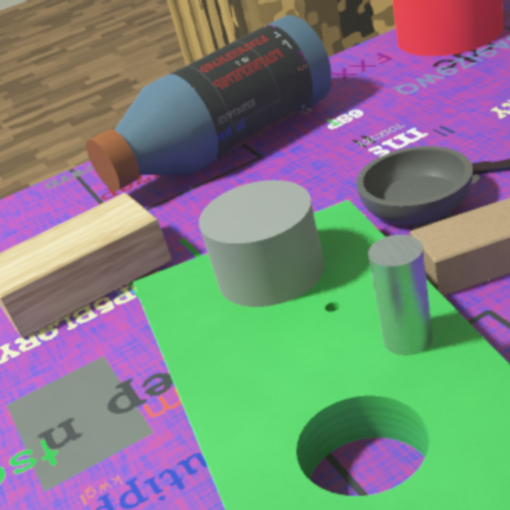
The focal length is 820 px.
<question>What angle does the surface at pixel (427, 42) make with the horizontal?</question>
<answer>90°</answer>
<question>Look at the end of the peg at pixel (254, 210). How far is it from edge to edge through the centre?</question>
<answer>4.4 centimetres</answer>
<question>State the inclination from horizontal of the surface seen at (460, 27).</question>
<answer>90°</answer>
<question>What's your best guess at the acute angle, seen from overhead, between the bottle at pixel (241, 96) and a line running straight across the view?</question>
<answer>38°</answer>
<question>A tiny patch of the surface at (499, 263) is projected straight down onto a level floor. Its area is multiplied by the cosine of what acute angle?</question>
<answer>90°</answer>
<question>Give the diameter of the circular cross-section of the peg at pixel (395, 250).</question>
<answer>1.7 centimetres</answer>
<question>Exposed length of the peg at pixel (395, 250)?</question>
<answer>3.8 centimetres</answer>
